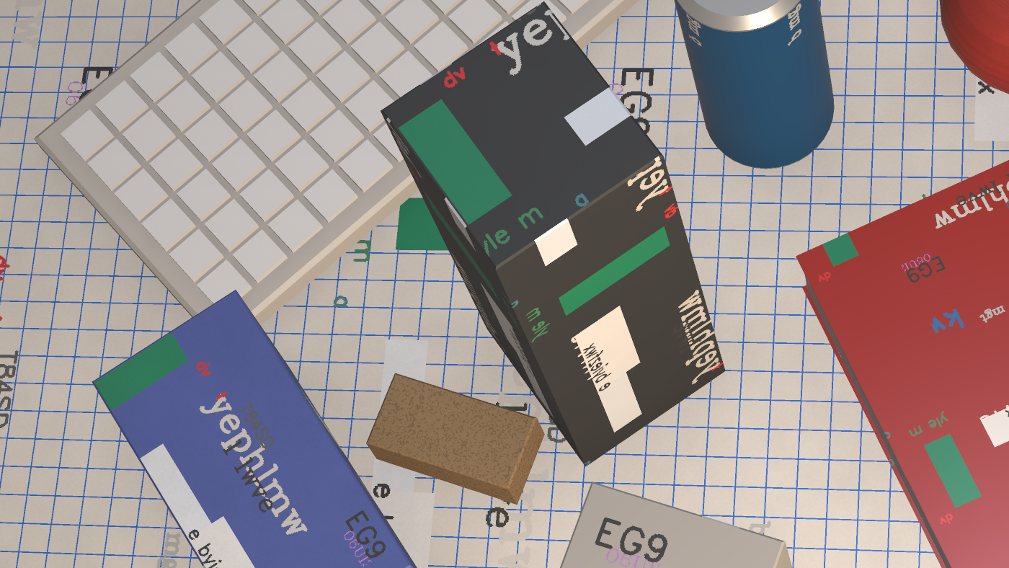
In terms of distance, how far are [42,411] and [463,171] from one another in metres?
0.30

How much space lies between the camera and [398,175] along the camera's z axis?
3.966 ft

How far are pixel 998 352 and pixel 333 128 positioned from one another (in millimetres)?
291

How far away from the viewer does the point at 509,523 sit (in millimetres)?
1161

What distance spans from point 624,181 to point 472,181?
0.167 feet

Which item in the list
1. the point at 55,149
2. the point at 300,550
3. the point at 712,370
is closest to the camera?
the point at 300,550

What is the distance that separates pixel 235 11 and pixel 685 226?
0.703 feet

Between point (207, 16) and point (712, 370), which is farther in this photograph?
point (207, 16)

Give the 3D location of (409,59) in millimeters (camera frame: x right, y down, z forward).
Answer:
(-40, -93, 1224)

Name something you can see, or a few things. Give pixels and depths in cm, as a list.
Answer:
- box (455,438): 115.4 cm

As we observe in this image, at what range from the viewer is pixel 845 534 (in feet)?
3.73

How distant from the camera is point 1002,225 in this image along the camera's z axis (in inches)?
44.72

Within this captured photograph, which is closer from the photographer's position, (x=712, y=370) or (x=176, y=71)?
(x=712, y=370)

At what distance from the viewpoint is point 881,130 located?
47.08 inches

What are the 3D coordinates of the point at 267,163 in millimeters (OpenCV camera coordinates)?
(-98, -50, 1221)

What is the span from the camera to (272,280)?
3.941ft

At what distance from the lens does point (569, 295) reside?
3.351ft

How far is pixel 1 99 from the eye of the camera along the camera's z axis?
1.27m
